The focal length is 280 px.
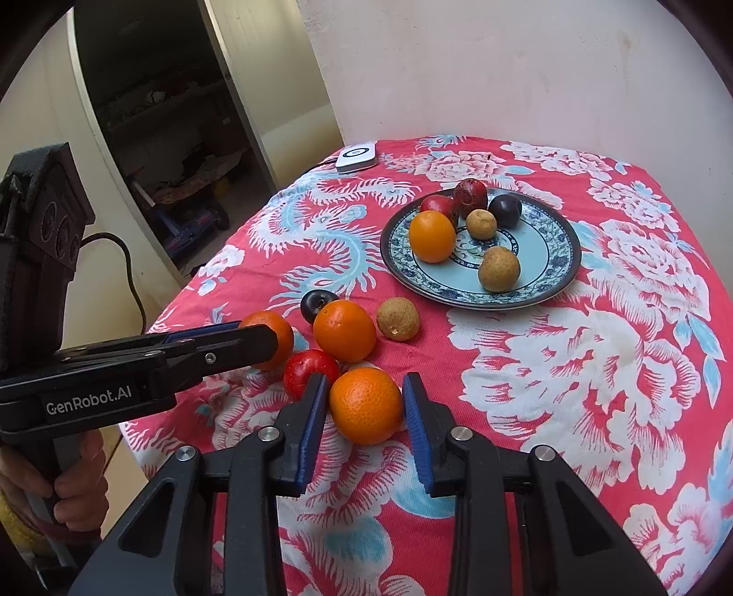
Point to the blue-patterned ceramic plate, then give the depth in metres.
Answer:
(557, 266), 0.155 metres

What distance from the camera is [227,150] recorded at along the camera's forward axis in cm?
251.0

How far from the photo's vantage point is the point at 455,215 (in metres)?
0.195

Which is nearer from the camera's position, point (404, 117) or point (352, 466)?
point (352, 466)

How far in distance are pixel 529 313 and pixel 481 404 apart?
0.212ft

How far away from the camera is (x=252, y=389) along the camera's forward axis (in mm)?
157

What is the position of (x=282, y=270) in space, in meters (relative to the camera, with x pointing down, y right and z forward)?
(-0.033, -0.074, 0.238)

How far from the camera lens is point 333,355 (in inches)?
5.52

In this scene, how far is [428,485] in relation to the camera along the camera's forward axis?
0.066 meters

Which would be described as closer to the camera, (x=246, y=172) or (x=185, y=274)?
(x=185, y=274)

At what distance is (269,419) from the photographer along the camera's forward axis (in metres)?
0.140

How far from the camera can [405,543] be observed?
0.085 m

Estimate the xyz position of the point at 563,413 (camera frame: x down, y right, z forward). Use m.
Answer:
(0.049, 0.092, 0.102)

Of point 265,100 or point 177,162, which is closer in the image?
point 265,100

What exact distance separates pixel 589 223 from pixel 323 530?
0.291 meters

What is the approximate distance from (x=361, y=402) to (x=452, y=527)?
0.220 feet

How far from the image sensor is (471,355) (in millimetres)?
138

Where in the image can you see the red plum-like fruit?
[310, 372]

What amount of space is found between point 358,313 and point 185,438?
0.461 ft
